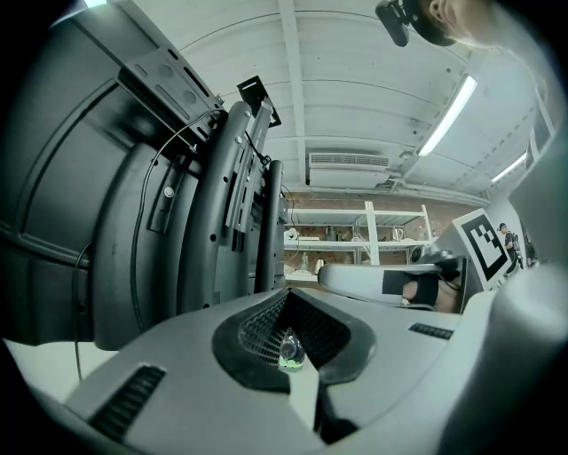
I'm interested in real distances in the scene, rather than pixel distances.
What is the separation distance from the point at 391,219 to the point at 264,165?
7.416ft

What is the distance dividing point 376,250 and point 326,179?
4.651 ft

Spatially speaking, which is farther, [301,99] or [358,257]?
[358,257]

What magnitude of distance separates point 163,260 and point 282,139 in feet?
6.378

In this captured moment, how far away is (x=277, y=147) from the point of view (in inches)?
76.04

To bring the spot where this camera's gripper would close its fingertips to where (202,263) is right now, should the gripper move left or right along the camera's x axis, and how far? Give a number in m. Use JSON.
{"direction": "left", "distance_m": 0.108}

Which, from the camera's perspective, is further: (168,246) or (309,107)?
(309,107)

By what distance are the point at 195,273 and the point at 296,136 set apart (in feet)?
6.197

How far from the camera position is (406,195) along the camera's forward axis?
2.242 metres

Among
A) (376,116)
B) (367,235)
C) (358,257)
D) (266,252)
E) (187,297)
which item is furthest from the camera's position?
(367,235)

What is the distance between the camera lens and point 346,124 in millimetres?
1490

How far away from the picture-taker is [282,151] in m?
2.014

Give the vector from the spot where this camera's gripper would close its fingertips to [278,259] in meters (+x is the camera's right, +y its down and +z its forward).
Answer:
(-0.045, 0.116, 0.531)

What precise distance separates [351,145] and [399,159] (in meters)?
1.052

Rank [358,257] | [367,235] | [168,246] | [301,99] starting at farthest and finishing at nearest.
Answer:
1. [367,235]
2. [358,257]
3. [301,99]
4. [168,246]

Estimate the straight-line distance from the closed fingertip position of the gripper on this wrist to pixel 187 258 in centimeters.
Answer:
13.1

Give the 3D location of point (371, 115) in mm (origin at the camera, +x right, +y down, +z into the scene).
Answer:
(1110, -1418, 1272)

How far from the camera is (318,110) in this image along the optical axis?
1.359 m

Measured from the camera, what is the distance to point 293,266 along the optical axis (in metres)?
2.169

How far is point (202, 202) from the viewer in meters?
0.160

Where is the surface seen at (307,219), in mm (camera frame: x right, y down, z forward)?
(353, -72, 2150)

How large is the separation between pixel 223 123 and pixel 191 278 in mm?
272

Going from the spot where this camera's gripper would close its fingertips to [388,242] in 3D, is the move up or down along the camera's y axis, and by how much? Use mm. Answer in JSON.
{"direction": "down", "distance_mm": 182}

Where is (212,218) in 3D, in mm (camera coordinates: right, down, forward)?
(-95, -8, 161)

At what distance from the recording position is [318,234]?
2.304m

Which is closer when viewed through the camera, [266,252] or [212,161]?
[212,161]

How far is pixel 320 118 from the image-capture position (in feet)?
4.808
